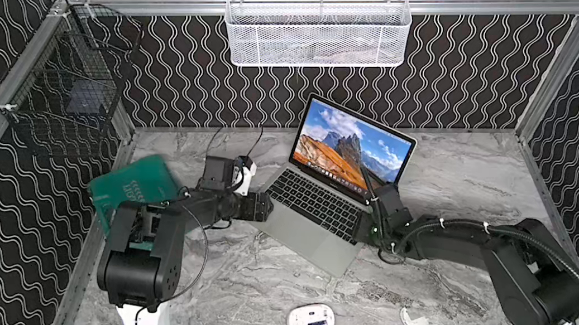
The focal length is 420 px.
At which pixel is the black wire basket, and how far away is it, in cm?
(72, 83), 99.0 cm
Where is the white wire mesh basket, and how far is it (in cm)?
(304, 30), 104.2 cm
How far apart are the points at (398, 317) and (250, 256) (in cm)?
35.7
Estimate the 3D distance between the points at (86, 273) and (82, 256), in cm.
7.4
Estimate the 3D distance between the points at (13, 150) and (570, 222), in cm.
126.1
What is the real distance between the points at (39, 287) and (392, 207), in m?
0.744
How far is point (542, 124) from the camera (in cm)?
119.3
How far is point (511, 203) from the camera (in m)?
1.064
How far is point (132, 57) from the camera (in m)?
1.090
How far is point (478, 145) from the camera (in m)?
1.203
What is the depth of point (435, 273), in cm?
95.1
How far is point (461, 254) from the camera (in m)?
0.606
